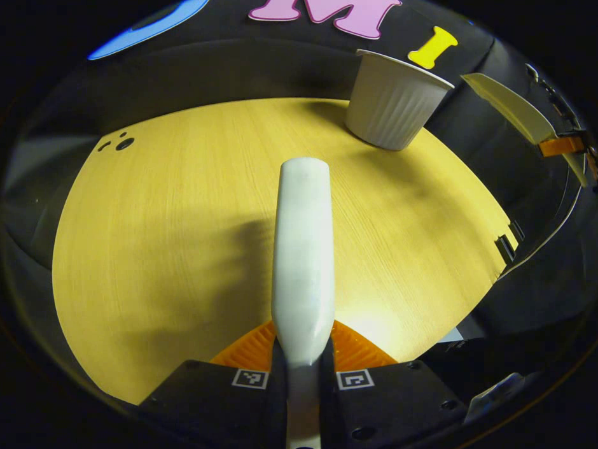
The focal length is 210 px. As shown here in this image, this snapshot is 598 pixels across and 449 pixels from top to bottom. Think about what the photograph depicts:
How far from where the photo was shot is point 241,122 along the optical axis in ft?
1.201

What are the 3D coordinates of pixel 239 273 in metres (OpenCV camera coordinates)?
(-0.064, 0.059, 0.206)

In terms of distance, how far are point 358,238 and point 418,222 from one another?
12.5 cm

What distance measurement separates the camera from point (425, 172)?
374 mm

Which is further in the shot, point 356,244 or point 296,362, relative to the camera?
point 356,244

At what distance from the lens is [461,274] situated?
0.804ft

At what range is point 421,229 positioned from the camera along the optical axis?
0.280 metres

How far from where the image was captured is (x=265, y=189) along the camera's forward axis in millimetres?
274

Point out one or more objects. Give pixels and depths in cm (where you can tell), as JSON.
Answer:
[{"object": "table", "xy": [160, 238], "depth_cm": 20.6}, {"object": "dustpan", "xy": [506, 109]}, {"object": "broom", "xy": [303, 249], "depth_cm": 11.3}, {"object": "bin", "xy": [392, 109], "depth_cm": 29.8}]

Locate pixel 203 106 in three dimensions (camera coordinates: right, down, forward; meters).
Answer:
(-0.248, -0.347, 0.402)

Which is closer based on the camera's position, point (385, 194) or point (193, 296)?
point (193, 296)

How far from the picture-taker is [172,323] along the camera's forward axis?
161 millimetres

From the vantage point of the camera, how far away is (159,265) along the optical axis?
190 mm

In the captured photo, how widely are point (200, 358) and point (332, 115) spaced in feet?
1.916

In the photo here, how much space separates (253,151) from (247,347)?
315 mm

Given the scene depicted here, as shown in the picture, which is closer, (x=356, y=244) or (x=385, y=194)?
(x=356, y=244)

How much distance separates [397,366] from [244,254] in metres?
0.191

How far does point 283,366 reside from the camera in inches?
3.22
